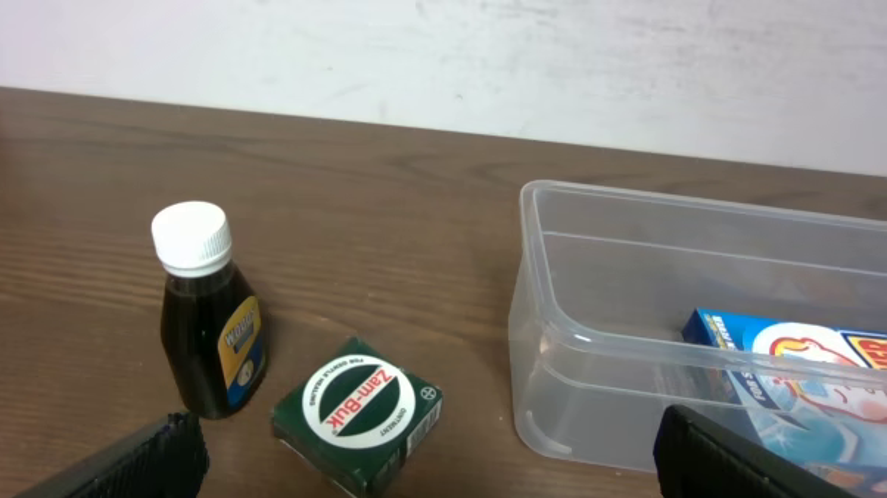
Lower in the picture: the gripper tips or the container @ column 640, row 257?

the gripper tips

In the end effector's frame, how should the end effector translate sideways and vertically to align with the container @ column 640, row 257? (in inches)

5.7 inches to the right, 2.4 inches down

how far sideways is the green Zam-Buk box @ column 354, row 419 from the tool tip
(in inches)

1.2 inches to the left

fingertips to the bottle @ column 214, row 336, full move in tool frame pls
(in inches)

3.7 inches to the left, 2.1 inches down, 4.4 inches forward

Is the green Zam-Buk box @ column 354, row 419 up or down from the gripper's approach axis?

down

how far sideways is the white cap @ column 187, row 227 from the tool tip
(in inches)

3.8 inches to the left

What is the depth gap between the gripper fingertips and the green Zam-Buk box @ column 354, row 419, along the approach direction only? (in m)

0.104 meters

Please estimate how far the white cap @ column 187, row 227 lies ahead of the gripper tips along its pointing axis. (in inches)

4.6 inches

